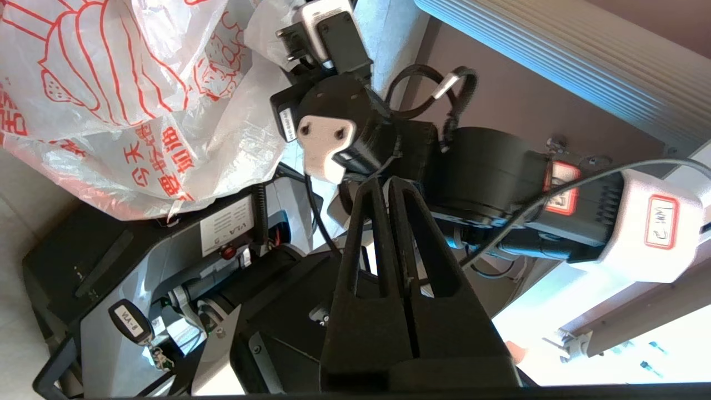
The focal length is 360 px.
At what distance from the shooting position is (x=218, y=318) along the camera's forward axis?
20.21 inches

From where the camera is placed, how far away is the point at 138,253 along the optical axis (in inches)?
18.00

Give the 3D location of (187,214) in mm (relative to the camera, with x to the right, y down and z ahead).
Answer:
(-232, 14, 498)

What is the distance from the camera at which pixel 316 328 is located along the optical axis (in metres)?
0.427

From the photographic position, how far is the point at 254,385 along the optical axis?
442 millimetres

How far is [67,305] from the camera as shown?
465 mm

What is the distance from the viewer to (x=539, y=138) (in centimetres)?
108.1

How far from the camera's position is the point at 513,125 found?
3.755 ft

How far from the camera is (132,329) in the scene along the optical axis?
1.388 feet

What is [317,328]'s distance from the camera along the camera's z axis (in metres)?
0.427
